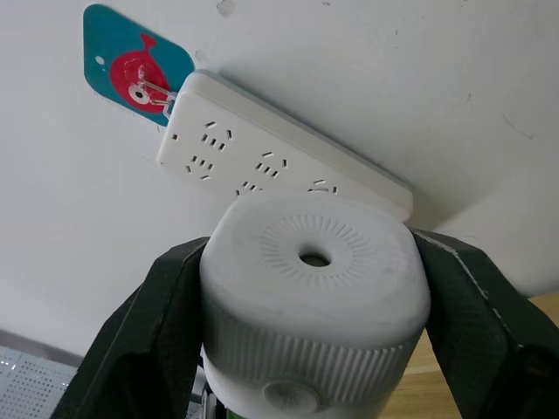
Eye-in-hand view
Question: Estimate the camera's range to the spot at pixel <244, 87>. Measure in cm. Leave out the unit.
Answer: 21.4

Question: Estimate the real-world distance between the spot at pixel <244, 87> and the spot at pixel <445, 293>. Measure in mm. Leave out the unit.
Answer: 177

